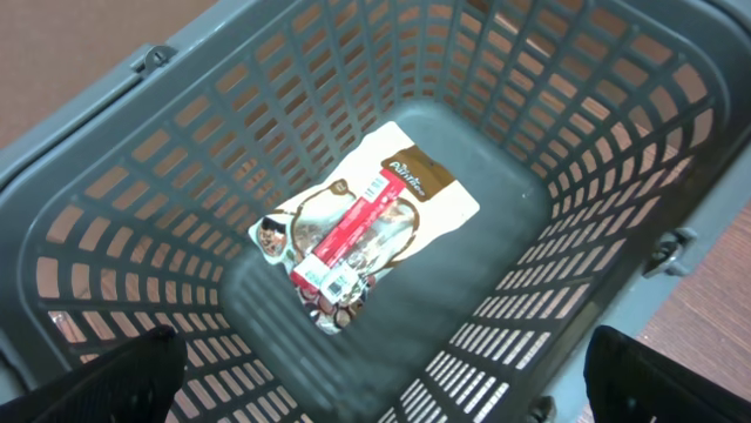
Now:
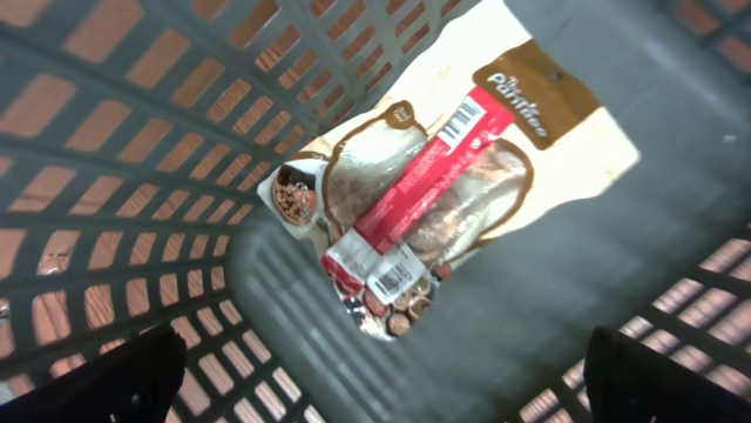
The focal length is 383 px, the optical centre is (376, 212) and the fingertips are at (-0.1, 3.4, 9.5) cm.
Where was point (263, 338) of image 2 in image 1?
[245, 341]
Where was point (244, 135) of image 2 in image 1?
[247, 192]
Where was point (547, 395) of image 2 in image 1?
[442, 354]
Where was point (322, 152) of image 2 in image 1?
[290, 209]
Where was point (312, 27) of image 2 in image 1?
[292, 133]
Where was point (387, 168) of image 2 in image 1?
[332, 217]
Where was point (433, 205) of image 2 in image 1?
[361, 237]
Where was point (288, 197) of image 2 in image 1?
[267, 238]
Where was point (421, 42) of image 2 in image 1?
[351, 146]
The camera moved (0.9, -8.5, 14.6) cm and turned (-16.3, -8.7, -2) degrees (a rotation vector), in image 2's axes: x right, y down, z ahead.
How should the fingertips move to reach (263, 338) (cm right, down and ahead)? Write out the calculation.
Match in image 1: (245, 341)
Lens distortion: small
With the camera's turn undone = (245, 341) rotated by (16.3, 8.7, 2) degrees = (310, 222)
Shift in y = 222 - 338 = -116 px
Pixels from centre = 222 - 212 = 10 px
Depth = (focal length * move down - pixels from centre * move ahead) / shift = (383 * (-8.5) - 10 * 14.6) / (-116) = (-3255.5 - 146) / (-116) = -3401.5 / (-116) = 29.3 cm
Right of the camera = (x - centre x) * depth / focal length = (263 - 376) * 29.3 / 383 = -8.6 cm
Down from the camera = (y - centre y) * depth / focal length = (338 - 212) * 29.3 / 383 = 9.6 cm
From the fingertips = (right, down, depth) - fingertips = (-8.6, 9.6, 29.3) - (-0.1, 3.4, 9.5) = (-8.5, 6.2, 19.8) cm
Between the fingers? no
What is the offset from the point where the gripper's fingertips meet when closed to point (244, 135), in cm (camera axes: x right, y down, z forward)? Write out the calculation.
Match in image 1: (247, 192)
Lens distortion: small
With the camera's turn undone = (247, 192) rotated by (16.3, 8.7, 2) degrees = (307, 77)
Shift in x = 307 - 244 = 63 px
Pixels from centre = 307 - 376 = -69 px
Depth = (focal length * move right - pixels from centre * move ahead) / shift = (383 * 0.9 - (-69) * 14.6) / 63 = (344.7 - (-1007.4)) / 63 = 1352.1 / 63 = 21.5 cm
Right of the camera = (x - centre x) * depth / focal length = (244 - 376) * 21.5 / 383 = -7.4 cm
Down from the camera = (y - centre y) * depth / focal length = (135 - 212) * 21.5 / 383 = -4.3 cm
From the fingertips = (right, down, depth) - fingertips = (-7.4, -4.3, 21.5) - (-0.1, 3.4, 9.5) = (-7.3, -7.7, 12.0) cm
Between the fingers? no
